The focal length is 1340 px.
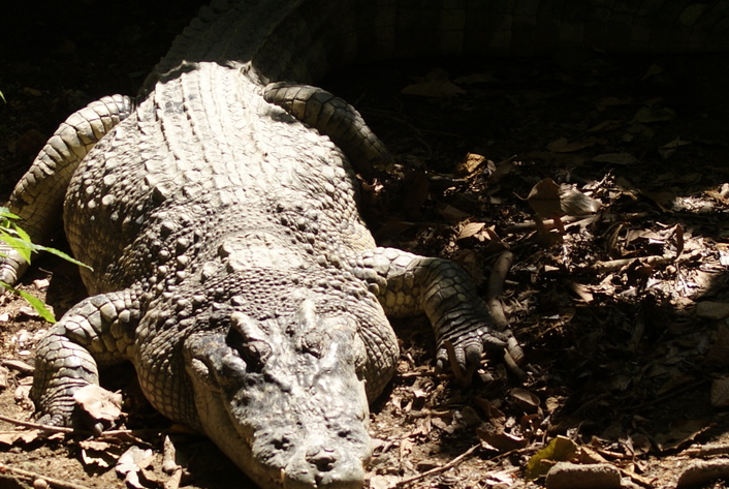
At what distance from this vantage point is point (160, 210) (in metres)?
5.36

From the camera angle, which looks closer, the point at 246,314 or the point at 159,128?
the point at 246,314

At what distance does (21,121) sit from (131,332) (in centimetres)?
197

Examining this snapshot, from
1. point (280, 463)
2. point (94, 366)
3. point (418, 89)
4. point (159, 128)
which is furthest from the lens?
point (418, 89)

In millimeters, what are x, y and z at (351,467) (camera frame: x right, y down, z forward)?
(-40, 672, 4035)

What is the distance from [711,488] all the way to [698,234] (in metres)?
1.79

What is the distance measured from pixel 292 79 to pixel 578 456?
9.90 ft

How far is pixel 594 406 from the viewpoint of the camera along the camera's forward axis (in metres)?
4.60

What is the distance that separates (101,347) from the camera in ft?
16.6

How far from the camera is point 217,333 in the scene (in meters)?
4.67

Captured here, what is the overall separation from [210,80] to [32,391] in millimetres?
1883

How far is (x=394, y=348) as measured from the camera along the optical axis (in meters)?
5.05

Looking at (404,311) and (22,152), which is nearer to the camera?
(404,311)

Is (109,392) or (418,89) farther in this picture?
(418,89)

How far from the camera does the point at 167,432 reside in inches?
186

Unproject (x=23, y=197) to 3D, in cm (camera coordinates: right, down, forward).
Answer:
(-155, -21, 599)

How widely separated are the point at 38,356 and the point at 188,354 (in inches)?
24.3

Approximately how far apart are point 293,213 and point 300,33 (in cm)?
166

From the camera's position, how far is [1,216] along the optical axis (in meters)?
4.17

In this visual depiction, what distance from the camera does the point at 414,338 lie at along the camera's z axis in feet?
17.5

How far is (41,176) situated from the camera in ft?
19.7

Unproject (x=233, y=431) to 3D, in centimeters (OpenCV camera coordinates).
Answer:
(-43, 61, 434)

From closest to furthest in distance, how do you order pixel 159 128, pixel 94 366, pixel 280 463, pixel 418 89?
pixel 280 463, pixel 94 366, pixel 159 128, pixel 418 89
